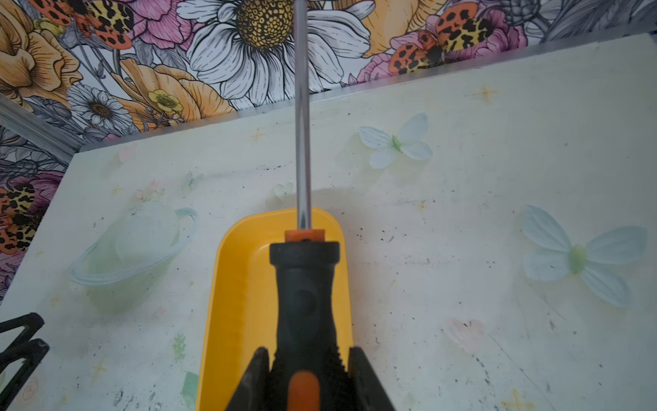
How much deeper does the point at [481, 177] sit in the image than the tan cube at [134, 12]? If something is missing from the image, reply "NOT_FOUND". NOT_FOUND
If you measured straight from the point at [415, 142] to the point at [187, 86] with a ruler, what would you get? roughly 444 mm
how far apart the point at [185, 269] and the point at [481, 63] roughly 566 mm
